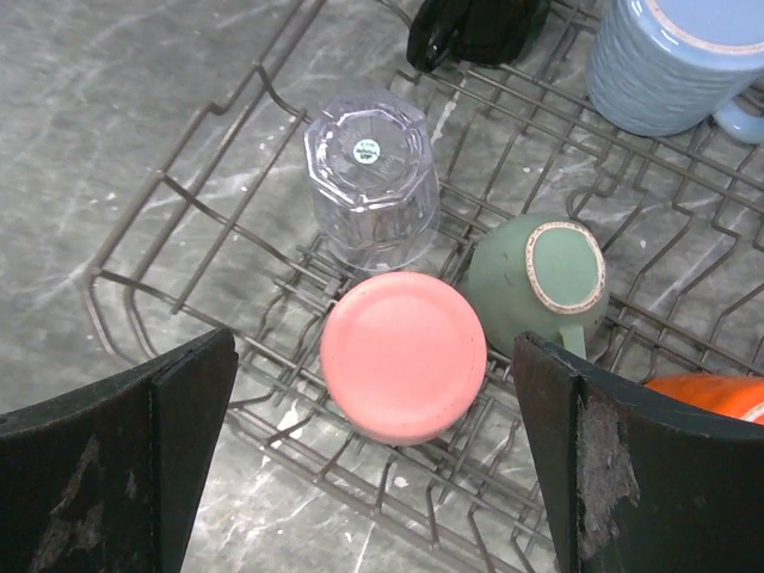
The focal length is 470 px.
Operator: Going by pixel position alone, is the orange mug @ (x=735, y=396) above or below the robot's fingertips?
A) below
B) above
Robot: A
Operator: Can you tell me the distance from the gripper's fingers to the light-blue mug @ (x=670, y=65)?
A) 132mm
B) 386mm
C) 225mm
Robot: C
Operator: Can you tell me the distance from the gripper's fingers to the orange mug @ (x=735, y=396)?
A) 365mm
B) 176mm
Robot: B
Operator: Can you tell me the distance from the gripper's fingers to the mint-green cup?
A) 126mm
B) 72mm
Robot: A
